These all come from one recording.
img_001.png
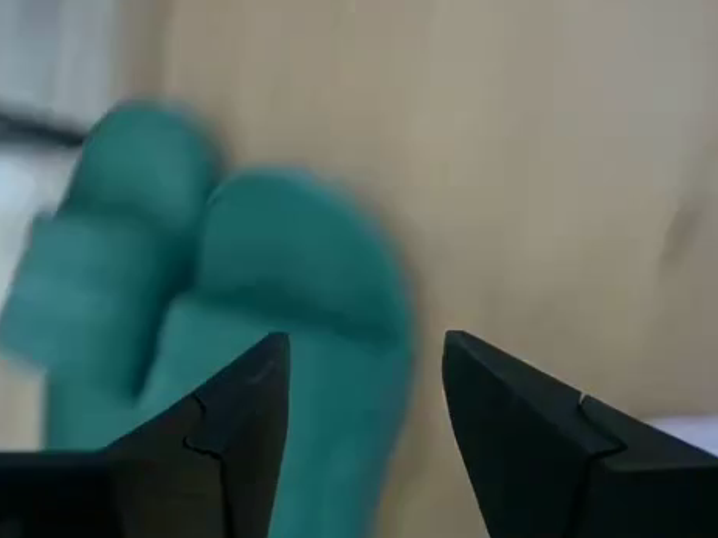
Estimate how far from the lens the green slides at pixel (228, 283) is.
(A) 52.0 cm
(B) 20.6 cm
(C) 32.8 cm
(B)
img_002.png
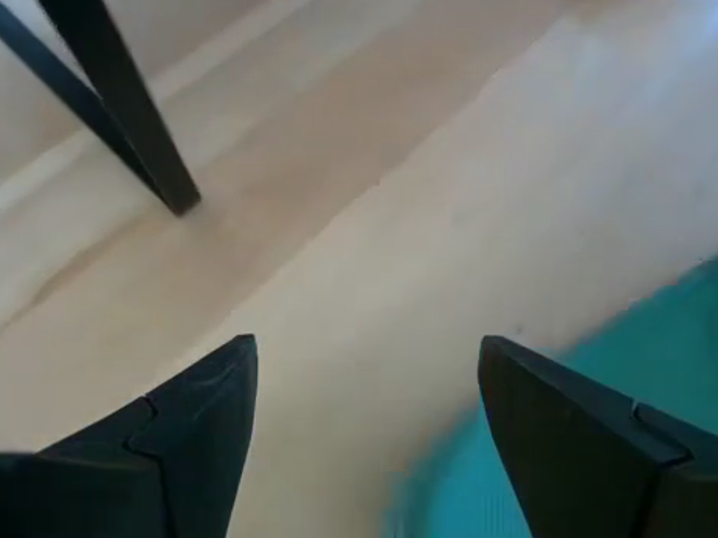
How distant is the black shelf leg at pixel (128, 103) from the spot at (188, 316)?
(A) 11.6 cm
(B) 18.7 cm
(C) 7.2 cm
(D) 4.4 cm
(C)
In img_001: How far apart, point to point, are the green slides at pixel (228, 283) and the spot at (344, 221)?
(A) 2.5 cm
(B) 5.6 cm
(B)
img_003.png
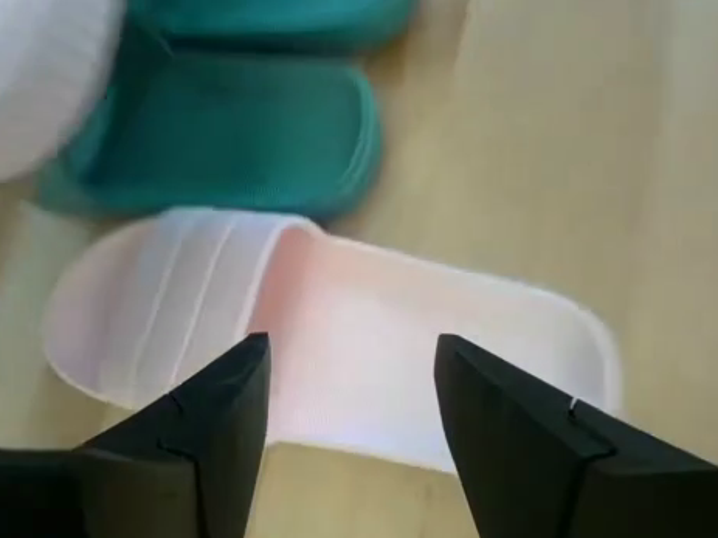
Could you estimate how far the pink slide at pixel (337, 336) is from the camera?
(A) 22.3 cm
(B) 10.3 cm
(A)
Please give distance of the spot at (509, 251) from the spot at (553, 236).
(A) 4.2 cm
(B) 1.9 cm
(B)
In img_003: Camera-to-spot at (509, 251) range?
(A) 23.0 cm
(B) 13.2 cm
(A)
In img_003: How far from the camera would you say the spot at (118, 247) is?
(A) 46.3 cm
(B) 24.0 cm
(B)
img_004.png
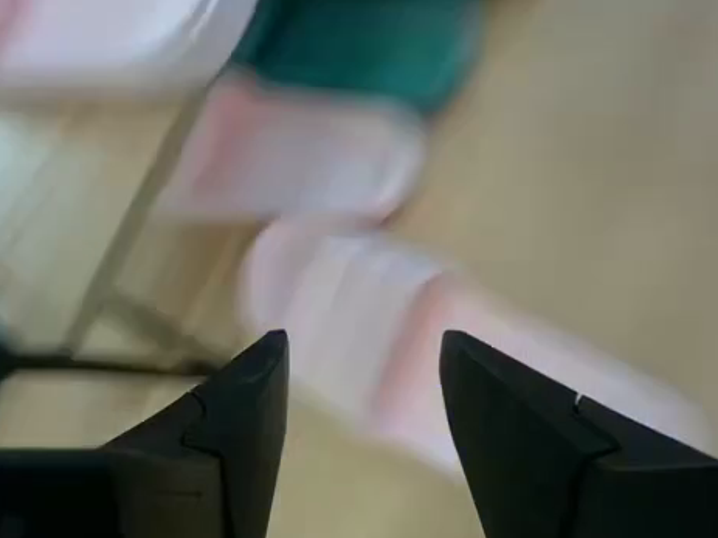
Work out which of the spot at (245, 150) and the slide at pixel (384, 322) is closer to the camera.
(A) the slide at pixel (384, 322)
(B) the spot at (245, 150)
(A)
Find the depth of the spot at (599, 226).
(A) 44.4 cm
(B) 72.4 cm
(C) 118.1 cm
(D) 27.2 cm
(D)
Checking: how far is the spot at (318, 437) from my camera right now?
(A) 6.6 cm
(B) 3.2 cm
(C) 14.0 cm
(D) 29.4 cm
(D)
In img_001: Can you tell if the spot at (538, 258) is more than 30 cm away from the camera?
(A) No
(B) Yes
(A)
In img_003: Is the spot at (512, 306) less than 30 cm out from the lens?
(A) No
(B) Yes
(B)
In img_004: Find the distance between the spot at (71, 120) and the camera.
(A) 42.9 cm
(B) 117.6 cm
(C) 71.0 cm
(A)
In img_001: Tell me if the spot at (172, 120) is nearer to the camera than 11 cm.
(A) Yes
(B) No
(B)
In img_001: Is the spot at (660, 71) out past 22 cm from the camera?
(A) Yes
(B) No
(B)
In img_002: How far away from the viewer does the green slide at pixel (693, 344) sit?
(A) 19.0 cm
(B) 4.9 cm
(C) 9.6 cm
(A)
